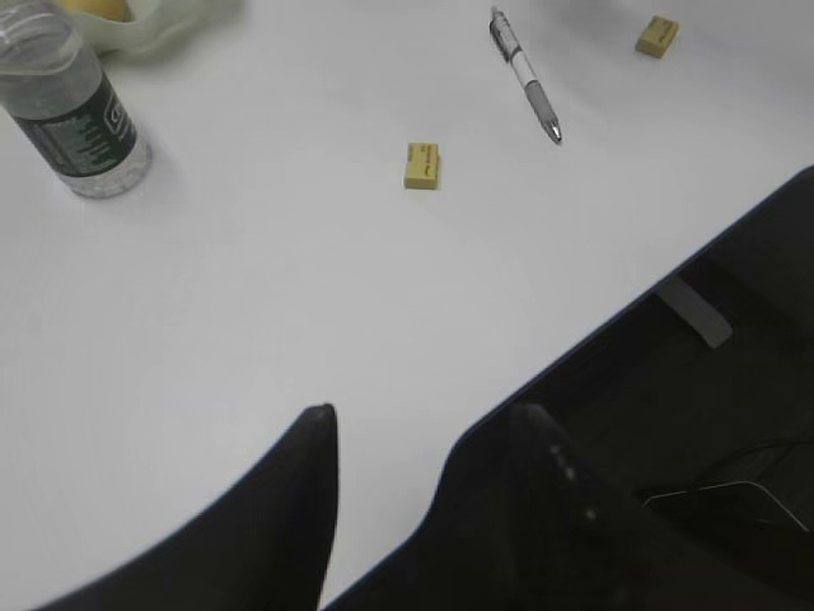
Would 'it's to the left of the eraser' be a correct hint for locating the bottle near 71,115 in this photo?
yes
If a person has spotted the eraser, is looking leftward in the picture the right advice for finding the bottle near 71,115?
yes
